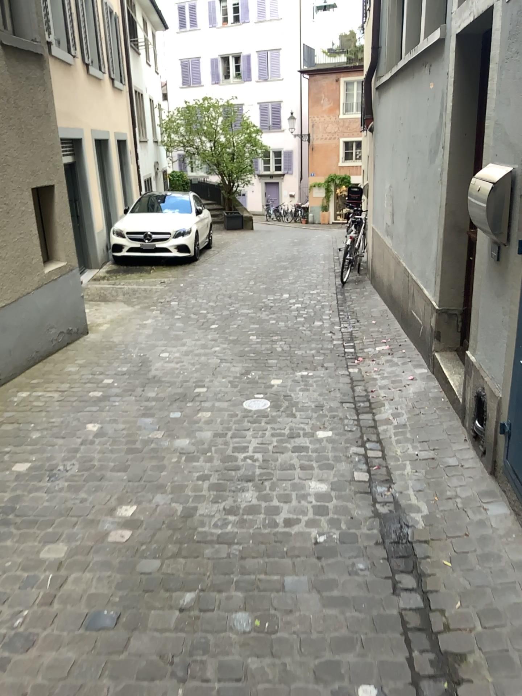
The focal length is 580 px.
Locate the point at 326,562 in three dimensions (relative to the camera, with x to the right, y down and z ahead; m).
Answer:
(0.27, 0.91, 2.37)

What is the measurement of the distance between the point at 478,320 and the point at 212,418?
1.74m

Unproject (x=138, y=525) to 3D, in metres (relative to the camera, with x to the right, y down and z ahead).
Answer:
(-0.56, 0.85, 2.66)

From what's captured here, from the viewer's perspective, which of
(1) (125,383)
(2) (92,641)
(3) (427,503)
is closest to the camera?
(2) (92,641)

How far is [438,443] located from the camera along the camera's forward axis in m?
3.28

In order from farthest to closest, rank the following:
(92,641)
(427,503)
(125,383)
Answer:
(125,383)
(427,503)
(92,641)

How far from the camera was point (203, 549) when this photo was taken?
2480mm

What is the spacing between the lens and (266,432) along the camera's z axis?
3.58 meters

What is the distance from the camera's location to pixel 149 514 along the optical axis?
275cm

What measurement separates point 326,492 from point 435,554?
2.21ft

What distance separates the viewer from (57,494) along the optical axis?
2922 mm

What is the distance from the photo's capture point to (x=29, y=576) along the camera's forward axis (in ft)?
7.64

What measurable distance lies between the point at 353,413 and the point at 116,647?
2.23 metres

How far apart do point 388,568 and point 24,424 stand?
8.25 ft

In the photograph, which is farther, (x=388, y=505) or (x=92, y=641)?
(x=388, y=505)

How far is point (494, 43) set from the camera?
106 inches

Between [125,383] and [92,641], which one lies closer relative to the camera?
[92,641]

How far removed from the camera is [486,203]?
104 inches

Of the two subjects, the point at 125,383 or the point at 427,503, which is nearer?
the point at 427,503

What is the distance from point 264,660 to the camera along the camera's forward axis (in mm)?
1896

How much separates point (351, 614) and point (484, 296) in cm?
177

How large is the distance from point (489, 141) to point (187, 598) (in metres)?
2.43

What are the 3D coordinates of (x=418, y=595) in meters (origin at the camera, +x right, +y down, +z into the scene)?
(0.59, 0.95, 2.16)
